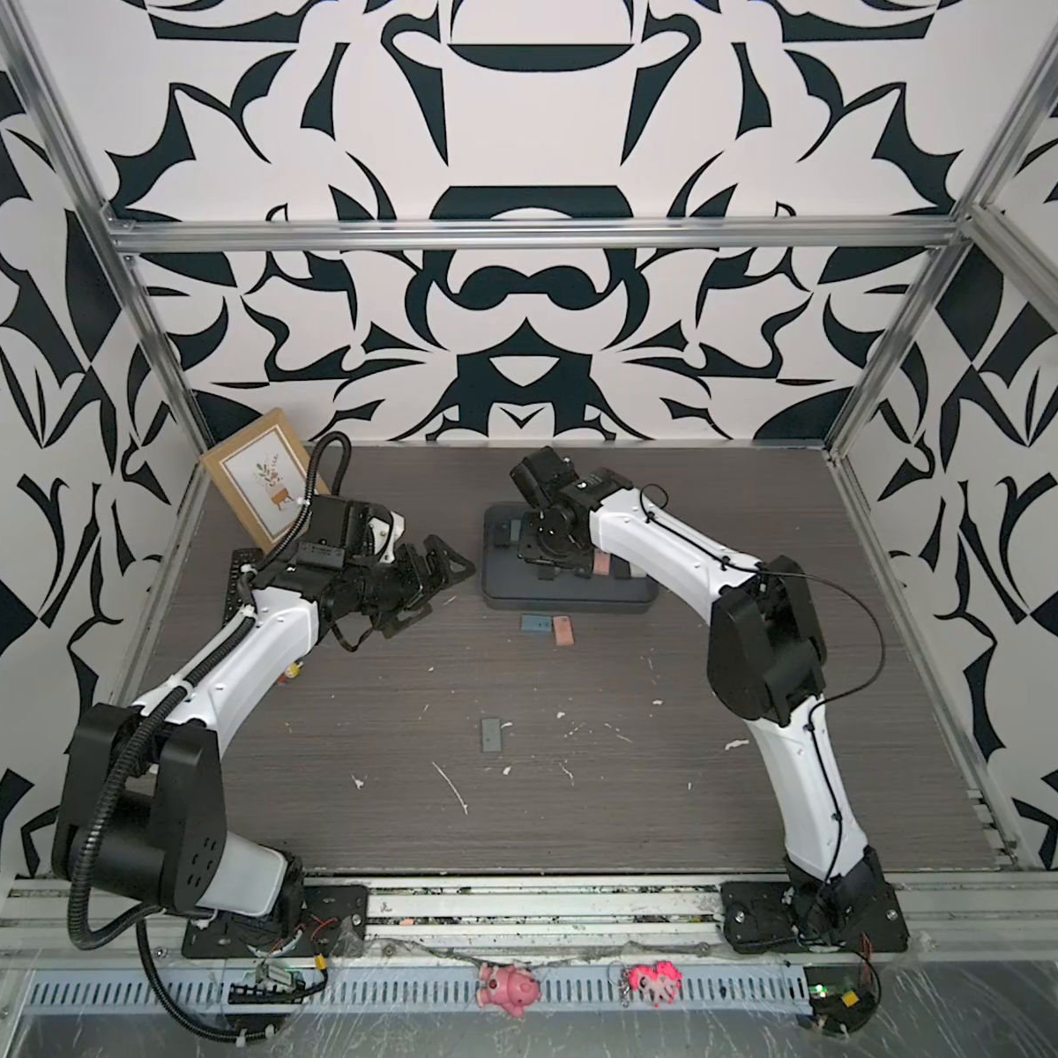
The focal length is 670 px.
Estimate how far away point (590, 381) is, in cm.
117.1
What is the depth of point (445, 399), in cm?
119.2
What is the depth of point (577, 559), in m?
0.897
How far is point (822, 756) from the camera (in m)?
0.617
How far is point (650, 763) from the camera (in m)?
0.872
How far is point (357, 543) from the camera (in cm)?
71.3
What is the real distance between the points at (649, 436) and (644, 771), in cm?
64.3
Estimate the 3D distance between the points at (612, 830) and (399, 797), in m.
0.268
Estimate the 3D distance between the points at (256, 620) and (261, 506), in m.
0.506
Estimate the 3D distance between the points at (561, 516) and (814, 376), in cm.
70.4
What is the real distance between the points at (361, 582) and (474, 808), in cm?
33.8
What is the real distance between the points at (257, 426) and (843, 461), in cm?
106.2
